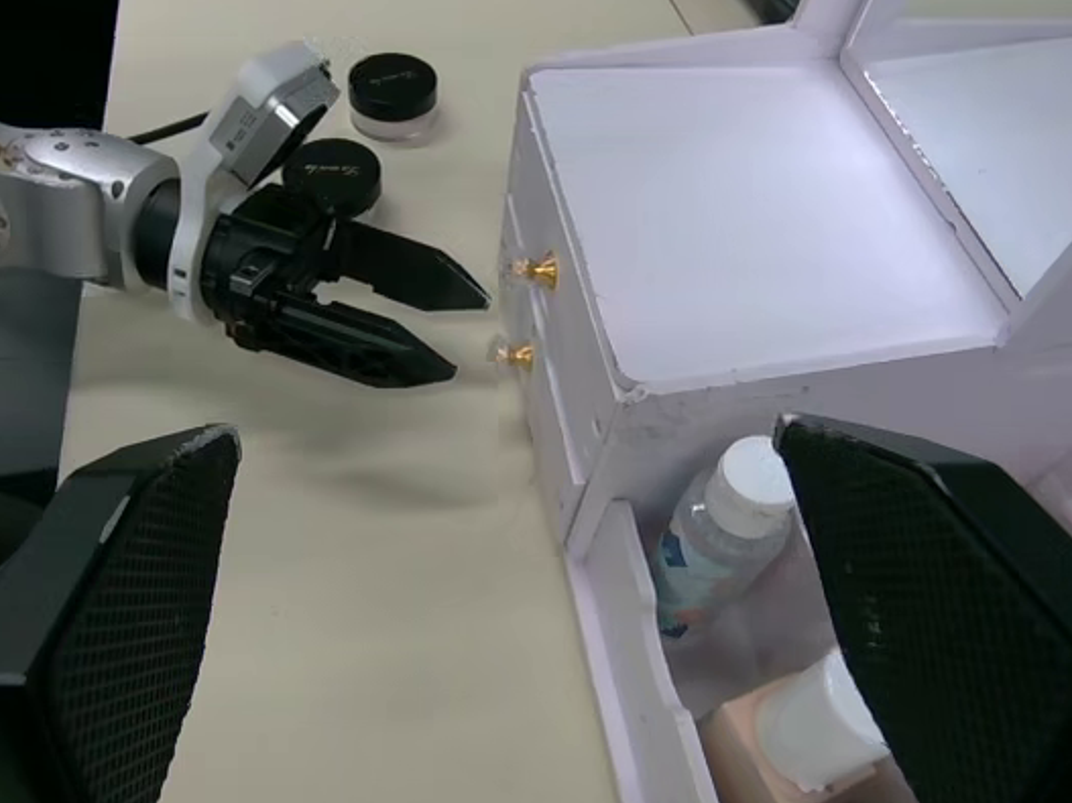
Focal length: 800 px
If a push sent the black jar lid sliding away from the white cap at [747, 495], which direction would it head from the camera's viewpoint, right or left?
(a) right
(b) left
(b) left
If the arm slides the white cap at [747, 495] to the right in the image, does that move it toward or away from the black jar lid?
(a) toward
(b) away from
(b) away from
